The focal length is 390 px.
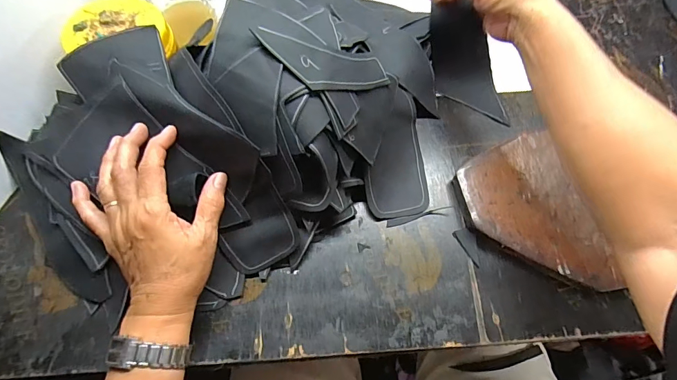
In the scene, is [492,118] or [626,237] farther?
[492,118]

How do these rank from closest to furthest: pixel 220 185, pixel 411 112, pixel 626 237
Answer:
pixel 626 237
pixel 220 185
pixel 411 112

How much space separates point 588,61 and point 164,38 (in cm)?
38.2

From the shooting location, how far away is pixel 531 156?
0.415 metres

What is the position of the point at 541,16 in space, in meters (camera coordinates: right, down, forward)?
(0.171, -0.146, 0.315)

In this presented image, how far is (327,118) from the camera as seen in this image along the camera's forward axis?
333mm

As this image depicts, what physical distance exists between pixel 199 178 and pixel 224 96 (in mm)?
76

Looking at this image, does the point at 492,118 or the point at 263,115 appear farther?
the point at 492,118

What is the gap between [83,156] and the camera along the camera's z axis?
349 mm

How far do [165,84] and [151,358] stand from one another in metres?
0.224

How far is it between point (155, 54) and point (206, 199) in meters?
0.140

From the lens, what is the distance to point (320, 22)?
1.157 ft

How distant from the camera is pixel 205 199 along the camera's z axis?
33.8 centimetres

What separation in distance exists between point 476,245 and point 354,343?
0.506 feet

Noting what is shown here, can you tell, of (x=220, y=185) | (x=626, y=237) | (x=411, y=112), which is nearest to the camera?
(x=626, y=237)

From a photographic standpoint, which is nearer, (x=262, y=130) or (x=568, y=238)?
(x=262, y=130)

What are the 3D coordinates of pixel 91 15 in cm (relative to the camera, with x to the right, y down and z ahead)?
(-24.0, -17.0, 37.8)

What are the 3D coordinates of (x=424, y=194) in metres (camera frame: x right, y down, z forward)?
(0.092, 0.005, 0.411)

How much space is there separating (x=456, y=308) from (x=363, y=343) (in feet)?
0.308

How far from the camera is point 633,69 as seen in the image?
0.486 m

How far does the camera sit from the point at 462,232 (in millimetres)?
394

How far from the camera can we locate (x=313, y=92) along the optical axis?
12.87 inches

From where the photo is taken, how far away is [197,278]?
1.069 ft
